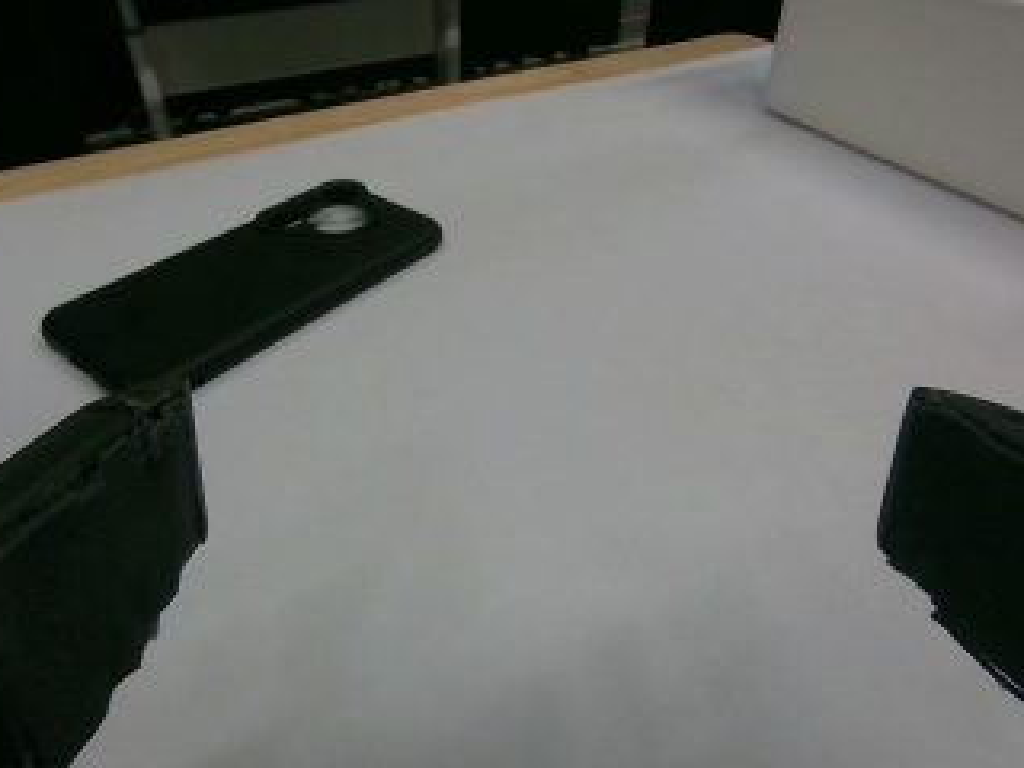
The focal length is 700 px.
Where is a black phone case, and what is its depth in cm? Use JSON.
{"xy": [180, 318], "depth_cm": 27.2}
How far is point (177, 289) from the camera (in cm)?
28.7
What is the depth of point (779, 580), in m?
0.196
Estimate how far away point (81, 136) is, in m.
1.517
